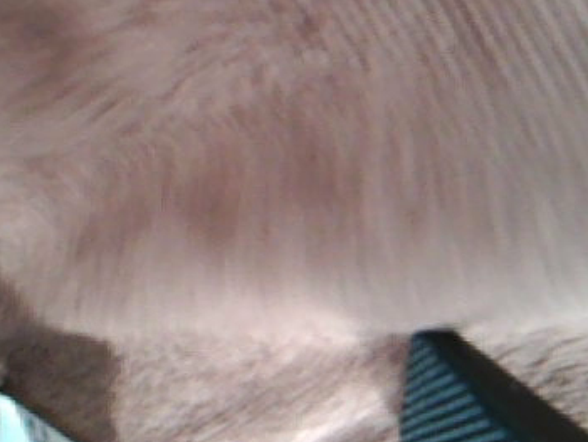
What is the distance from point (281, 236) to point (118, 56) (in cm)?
3.3

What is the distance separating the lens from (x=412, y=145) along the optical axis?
0.108 metres

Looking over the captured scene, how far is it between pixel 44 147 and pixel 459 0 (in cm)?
5.2

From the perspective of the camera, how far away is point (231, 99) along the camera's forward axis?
100 mm

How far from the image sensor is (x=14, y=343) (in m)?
0.115

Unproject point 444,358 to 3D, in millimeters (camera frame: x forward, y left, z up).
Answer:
(110, -19, -17)

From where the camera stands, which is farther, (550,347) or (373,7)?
(550,347)

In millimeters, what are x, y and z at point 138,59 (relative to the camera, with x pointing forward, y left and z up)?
(95, 18, 19)

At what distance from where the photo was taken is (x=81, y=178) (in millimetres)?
102

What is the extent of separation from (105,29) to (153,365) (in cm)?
5.2

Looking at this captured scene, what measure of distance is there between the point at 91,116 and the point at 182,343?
0.125 feet

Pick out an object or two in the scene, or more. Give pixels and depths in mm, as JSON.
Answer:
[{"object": "towel", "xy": [217, 113], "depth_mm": 101}]

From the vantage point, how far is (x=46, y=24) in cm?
9.1

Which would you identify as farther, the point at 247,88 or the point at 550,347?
the point at 550,347

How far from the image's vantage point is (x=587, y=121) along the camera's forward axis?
11.1 centimetres

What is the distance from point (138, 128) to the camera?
0.328 ft

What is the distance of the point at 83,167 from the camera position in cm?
10.1
